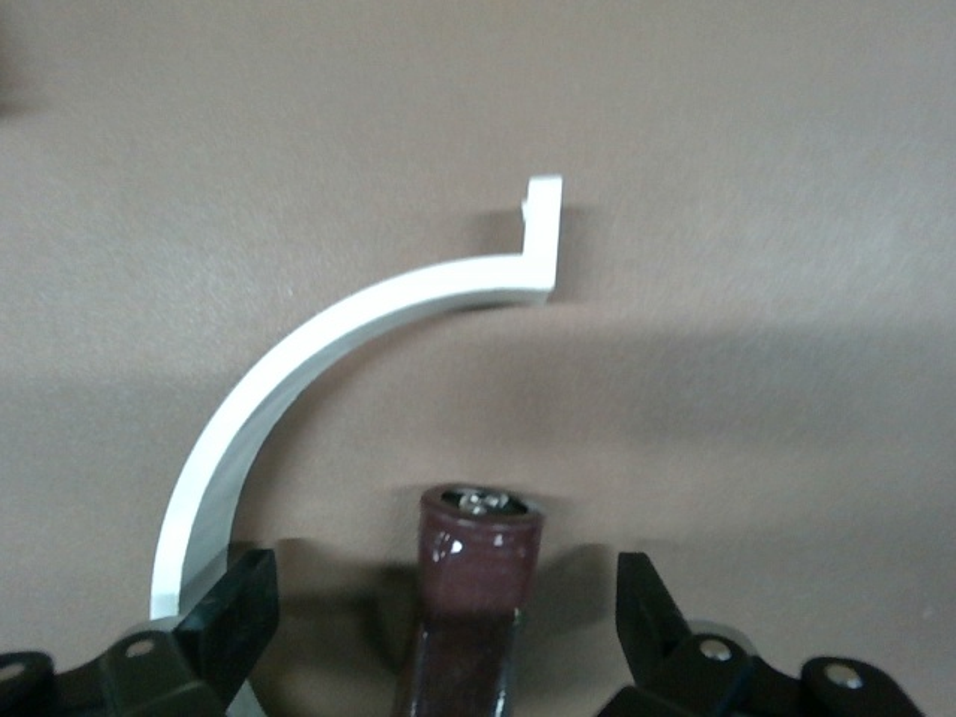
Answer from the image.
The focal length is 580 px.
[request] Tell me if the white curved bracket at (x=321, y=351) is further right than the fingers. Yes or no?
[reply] no
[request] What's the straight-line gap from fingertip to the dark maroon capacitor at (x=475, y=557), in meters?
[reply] ~0.04 m
